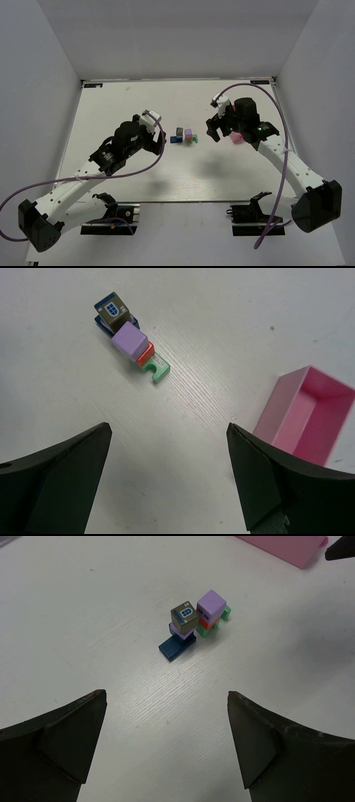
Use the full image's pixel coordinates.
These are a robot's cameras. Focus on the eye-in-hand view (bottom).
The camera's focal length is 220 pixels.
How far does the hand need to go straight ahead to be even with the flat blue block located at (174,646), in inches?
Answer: That'd be 7.1 in.
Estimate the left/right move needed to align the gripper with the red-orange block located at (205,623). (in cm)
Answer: That's 5.2 cm right.
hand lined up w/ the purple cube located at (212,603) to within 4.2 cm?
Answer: no
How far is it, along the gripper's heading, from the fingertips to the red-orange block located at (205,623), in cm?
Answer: Estimated 18.1 cm.
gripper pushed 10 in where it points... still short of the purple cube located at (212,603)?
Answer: no
